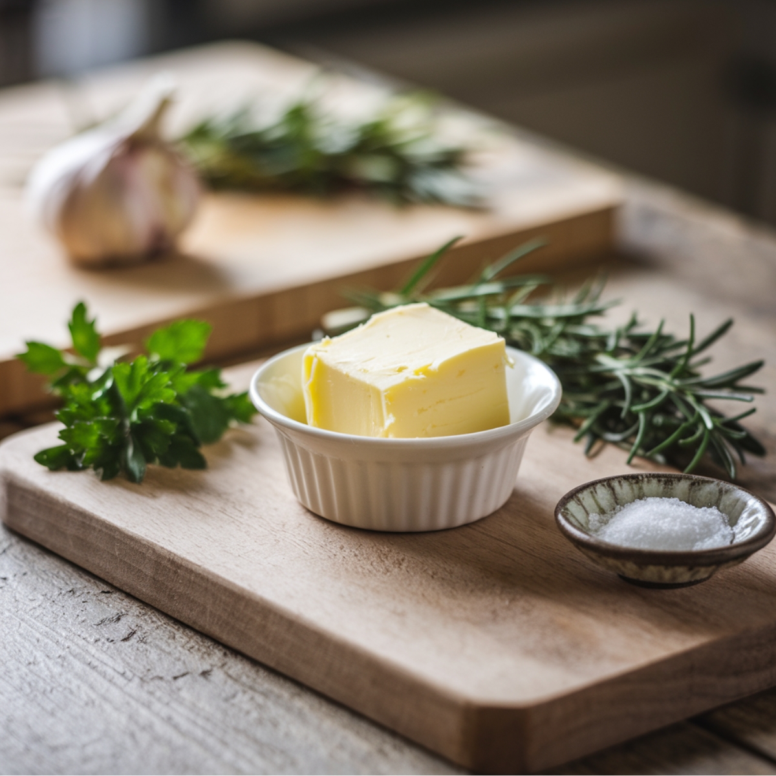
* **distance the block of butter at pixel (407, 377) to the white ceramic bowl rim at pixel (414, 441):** 0.02 m
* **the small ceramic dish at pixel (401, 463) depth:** 0.46 m
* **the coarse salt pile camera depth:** 0.44 m
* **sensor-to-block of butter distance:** 0.46 m
